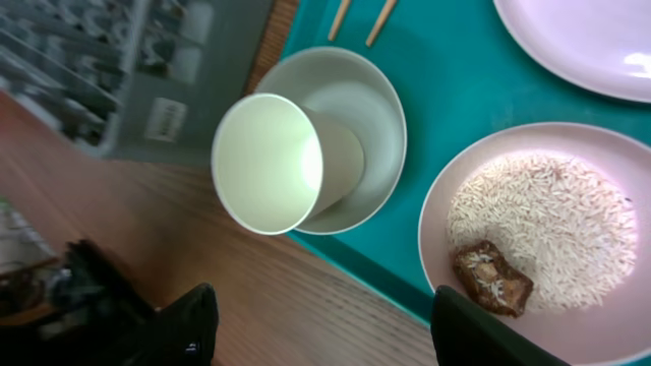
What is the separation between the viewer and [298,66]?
0.223 m

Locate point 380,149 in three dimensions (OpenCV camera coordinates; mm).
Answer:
(41, -22, 233)

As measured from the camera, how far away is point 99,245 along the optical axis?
419mm

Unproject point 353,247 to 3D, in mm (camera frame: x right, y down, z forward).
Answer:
(24, 51, 256)

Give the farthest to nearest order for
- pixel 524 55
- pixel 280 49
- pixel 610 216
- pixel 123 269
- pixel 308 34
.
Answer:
pixel 123 269, pixel 280 49, pixel 308 34, pixel 524 55, pixel 610 216

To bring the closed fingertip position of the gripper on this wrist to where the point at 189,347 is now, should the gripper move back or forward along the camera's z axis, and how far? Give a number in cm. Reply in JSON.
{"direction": "back", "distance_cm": 1.7}

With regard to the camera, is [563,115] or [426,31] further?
[426,31]

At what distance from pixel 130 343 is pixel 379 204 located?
5.96 inches

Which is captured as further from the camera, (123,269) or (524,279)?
(123,269)

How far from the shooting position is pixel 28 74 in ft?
1.103

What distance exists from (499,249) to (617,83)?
106 millimetres

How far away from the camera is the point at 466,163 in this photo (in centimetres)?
18.6

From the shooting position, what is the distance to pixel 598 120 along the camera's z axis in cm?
18.3

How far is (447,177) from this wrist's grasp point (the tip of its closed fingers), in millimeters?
120

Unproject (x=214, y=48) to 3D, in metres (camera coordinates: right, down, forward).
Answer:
(-0.085, -0.104, 0.257)

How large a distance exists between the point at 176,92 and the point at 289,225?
146mm

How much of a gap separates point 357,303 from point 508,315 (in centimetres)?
11.0

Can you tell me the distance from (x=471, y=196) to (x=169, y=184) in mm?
297

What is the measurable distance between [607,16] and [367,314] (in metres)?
0.240

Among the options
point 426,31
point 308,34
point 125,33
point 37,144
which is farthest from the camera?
point 37,144

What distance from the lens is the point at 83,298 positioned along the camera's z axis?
0.378 metres

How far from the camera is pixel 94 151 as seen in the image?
23.8 cm

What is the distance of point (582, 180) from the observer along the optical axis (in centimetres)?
18.0

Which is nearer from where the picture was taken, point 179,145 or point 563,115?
point 563,115

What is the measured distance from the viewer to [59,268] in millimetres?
411

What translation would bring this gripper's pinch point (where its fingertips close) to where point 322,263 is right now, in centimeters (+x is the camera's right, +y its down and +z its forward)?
(0.0, 3.3, 17.8)

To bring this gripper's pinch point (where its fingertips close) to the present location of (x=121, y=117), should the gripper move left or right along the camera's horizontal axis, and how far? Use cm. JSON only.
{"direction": "left", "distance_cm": 13.7}
